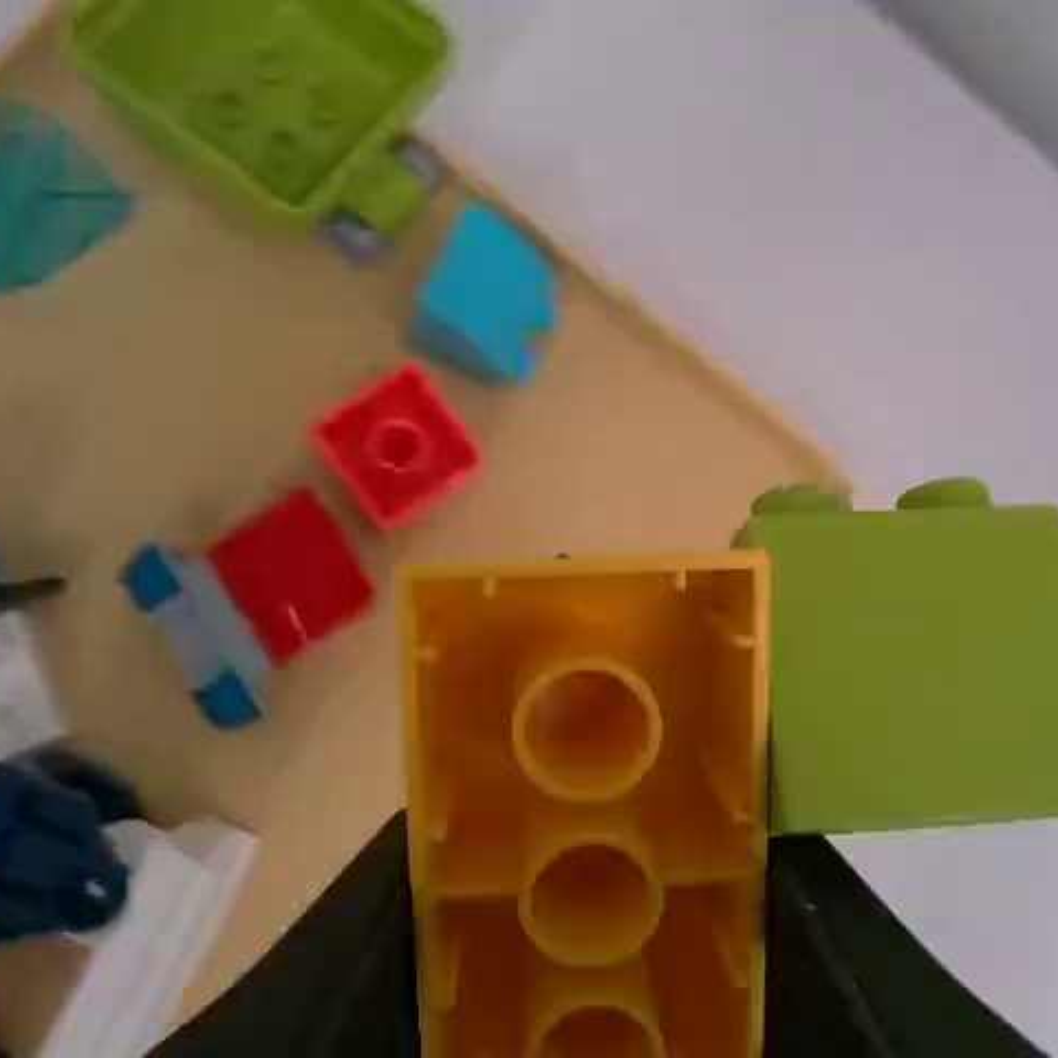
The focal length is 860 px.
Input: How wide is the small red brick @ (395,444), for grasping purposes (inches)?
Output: about 1.3 inches
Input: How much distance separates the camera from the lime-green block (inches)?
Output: about 3.1 inches
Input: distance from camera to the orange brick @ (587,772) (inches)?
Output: about 3.1 inches
